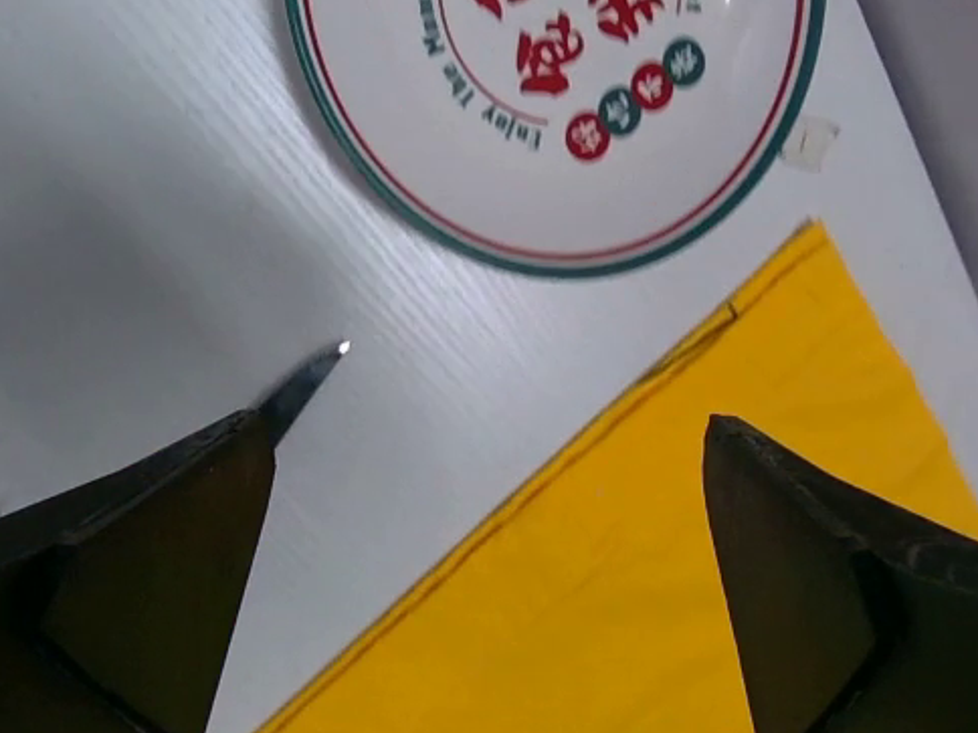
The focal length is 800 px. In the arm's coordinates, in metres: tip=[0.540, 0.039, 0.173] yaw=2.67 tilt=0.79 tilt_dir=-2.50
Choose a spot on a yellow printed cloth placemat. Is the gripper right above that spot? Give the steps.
Yellow printed cloth placemat: at (552, 679)
Spot straight below the gripper: (332, 314)
Offset right in the image ≈ 0.091 m
Offset up in the image ≈ -0.171 m
Image right, in the arm's axes = (cos(yaw), sin(yaw)) = (cos(2.67), sin(2.67)) = (-0.891, 0.454)
Image up, in the arm's axes = (-sin(yaw), cos(yaw)) = (-0.454, -0.891)
Move = offset right × image right + offset up × image up = 0.091 × (-0.891, 0.454) + (-0.171) × (-0.454, -0.891) = (-0.003, 0.194) m
New position = tip + move = (0.540, 0.039) + (-0.003, 0.194) = (0.537, 0.233) m
Length of the move = √((-0.003)² + 0.194²) = 0.194 m
Lined up (within 0.02 m)? 0.194 ≥ 0.02, so no
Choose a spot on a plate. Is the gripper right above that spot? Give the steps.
Plate: at (556, 43)
Spot straight below the gripper: (332, 314)
Offset right in the image ≈ 0.083 m
Offset up in the image ≈ 0.096 m
Image right, in the arm's axes = (cos(yaw), sin(yaw)) = (cos(2.67), sin(2.67)) = (-0.891, 0.454)
Image up, in the arm's axes = (-sin(yaw), cos(yaw)) = (-0.454, -0.891)
Move = offset right × image right + offset up × image up = 0.083 × (-0.891, 0.454) + 0.096 × (-0.454, -0.891) = (-0.118, -0.048) m
New position = tip + move = (0.540, 0.039) + (-0.118, -0.048) = (0.422, -0.009) m
Length of the move = √((-0.118)² + (-0.048)²) = 0.127 m
Lined up (within 0.02 m)? 0.127 ≥ 0.02, so no
